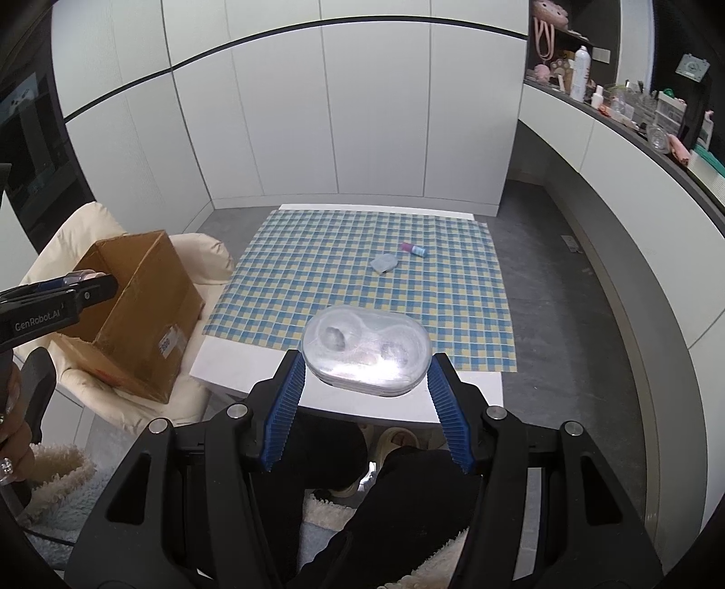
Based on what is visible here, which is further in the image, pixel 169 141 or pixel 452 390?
pixel 169 141

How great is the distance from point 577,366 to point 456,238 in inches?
30.90

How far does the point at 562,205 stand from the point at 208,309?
205.4 cm

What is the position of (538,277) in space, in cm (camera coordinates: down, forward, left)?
(-4.2, 114.9, -83.8)

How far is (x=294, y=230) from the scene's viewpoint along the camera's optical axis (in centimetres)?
69.1

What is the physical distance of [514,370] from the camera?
16.32 inches

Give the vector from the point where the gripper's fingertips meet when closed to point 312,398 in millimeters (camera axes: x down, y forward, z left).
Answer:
(139, 280, 81)

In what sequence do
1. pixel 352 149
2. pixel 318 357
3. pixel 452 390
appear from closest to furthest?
pixel 452 390
pixel 318 357
pixel 352 149

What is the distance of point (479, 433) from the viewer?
2.70 inches

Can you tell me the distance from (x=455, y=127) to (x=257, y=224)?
1193 mm

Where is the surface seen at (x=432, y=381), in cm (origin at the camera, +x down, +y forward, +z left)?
(4.0, 11.0, -2.9)

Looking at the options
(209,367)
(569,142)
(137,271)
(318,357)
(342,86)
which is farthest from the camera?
(342,86)

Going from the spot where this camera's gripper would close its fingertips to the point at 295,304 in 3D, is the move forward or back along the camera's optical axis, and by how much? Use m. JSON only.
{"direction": "forward", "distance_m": 0.403}

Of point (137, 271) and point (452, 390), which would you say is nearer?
point (452, 390)

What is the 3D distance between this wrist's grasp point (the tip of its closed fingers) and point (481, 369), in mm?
367

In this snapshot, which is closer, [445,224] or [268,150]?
[445,224]

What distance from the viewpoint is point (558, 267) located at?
3.882ft

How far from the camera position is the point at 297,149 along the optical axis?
133.1 centimetres

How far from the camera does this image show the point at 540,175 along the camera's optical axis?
1.722 meters

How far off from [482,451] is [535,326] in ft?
3.745

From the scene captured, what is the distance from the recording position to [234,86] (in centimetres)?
105.0

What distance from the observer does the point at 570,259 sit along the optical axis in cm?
122.2

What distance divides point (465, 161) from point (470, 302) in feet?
3.430

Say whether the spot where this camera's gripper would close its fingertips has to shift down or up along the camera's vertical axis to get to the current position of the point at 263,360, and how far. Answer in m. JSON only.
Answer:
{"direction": "down", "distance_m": 0.093}

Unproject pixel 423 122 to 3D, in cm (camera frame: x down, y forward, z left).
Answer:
(-77.6, 113.9, -28.3)

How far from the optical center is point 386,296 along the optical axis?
1.755 feet

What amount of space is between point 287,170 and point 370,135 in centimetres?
50.9
